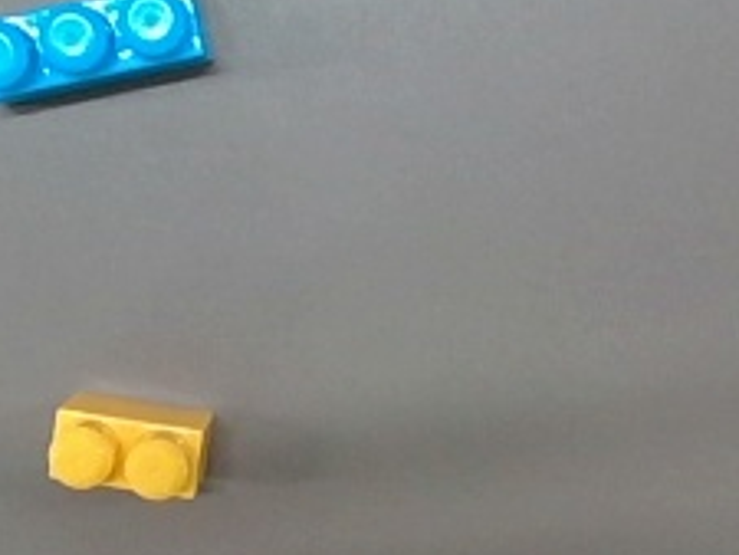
What distance separates the yellow block located at (129,444) from the blue brick located at (136,34), in millimetres?
=> That's roughly 170 millimetres.
please estimate depth for the blue brick located at (136,34)
Use millimetres.
=> Close to 504 millimetres.
How long is the yellow block located at (129,444) physically, in millimetres?
=> Somewhere around 63 millimetres.
What is the distance between the camera and the yellow block located at (129,444), in millimetres?
=> Looks like 541 millimetres.
